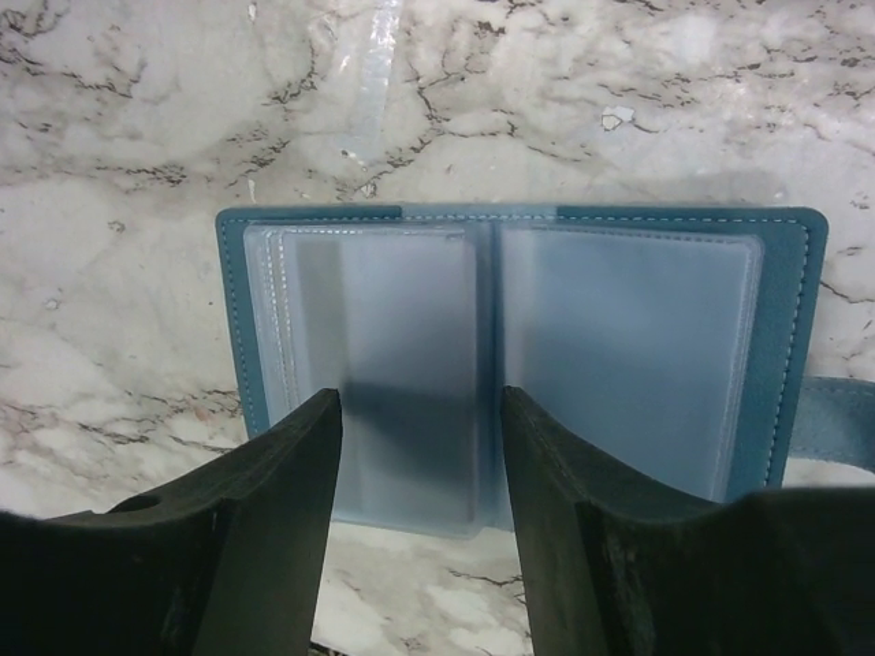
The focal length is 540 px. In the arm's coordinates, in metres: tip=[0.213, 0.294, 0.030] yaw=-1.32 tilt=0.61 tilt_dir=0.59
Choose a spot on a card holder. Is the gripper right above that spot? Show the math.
Card holder: pixel (643, 321)
Where the gripper would land: (420, 399)
Offset right in the picture ~ 0.057 m
Offset up in the picture ~ 0.026 m
Picture right, in the arm's axes = (cos(yaw), sin(yaw)) = (cos(-1.32), sin(-1.32)) = (0.248, -0.969)
Picture up, in the arm's axes = (-sin(yaw), cos(yaw)) = (0.969, 0.248)
Move = offset right * picture right + offset up * picture up = 0.057 * (0.248, -0.969) + 0.026 * (0.969, 0.248) = (0.039, -0.049) m
New position = tip + move = (0.213, 0.294) + (0.039, -0.049) = (0.252, 0.245) m
Length of the move = sqrt(0.039**2 + (-0.049)**2) = 0.063 m
Lined up (within 0.02 m)? 0.063 >= 0.02, so no
